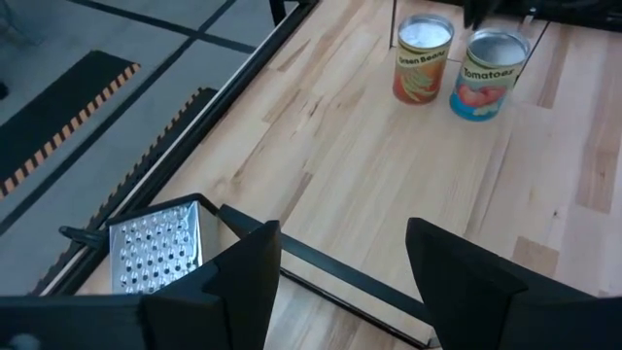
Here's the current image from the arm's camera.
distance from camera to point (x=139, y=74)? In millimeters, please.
2035 millimeters

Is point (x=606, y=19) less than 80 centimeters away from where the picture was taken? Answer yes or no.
Yes

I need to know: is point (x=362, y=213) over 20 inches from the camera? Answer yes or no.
No

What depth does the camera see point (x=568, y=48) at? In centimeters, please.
54 centimeters

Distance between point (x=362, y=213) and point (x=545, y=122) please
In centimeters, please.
33 centimeters

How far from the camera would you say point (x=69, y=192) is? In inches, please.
64 inches

